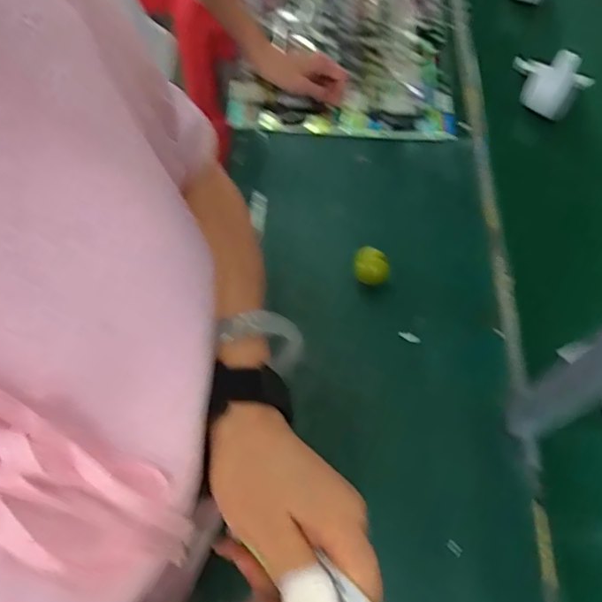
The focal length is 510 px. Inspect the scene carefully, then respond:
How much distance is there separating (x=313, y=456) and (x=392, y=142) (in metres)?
0.571

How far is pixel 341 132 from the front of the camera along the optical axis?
76.1 cm

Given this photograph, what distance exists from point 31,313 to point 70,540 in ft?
0.312

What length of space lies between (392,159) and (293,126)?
15.3cm

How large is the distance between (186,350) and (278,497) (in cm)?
8.3

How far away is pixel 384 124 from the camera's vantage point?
29.43 inches

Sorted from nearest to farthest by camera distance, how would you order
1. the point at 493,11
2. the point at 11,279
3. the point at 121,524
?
the point at 11,279 → the point at 121,524 → the point at 493,11

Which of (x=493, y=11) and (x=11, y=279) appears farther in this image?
(x=493, y=11)

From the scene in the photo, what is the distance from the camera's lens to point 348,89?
77.7cm

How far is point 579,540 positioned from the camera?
61.2 cm

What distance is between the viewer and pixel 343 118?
0.762m

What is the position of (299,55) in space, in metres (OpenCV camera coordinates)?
(0.006, -0.343, 0.761)

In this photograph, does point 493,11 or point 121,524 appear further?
point 493,11

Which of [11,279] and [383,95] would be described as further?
[383,95]

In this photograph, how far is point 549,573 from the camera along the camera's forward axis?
45.8cm

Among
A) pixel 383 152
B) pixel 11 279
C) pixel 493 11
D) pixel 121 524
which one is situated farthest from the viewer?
pixel 493 11

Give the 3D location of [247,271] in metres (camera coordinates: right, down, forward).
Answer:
(-0.031, -0.017, 0.340)

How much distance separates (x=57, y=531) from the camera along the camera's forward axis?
0.211 m

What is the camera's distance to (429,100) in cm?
76.3

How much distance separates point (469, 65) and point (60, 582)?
0.870 metres

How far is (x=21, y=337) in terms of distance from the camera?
196mm

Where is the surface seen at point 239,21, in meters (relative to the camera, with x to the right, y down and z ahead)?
(-0.075, -0.378, 0.753)

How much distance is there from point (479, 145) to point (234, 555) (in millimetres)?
630
